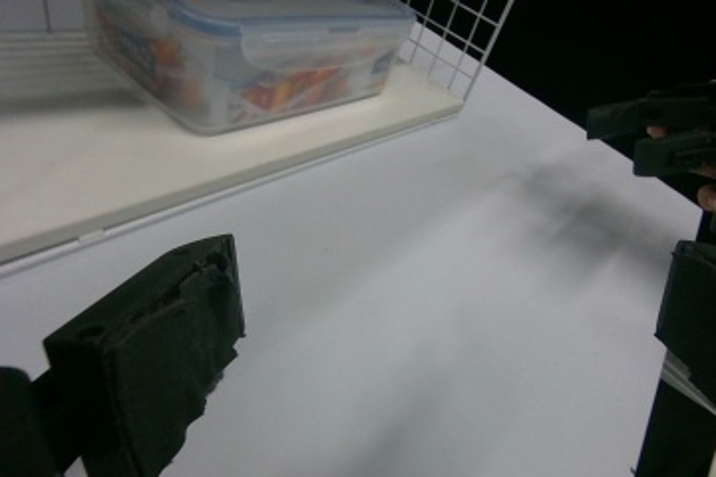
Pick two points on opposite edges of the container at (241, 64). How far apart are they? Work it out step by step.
Actual span ≈ 18.2 cm
Edge pixels: (116, 66), (390, 66)
Span in pixels = 390 - 116 = 274 px
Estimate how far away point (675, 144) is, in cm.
25.8
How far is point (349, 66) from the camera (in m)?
0.298
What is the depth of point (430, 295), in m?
0.240
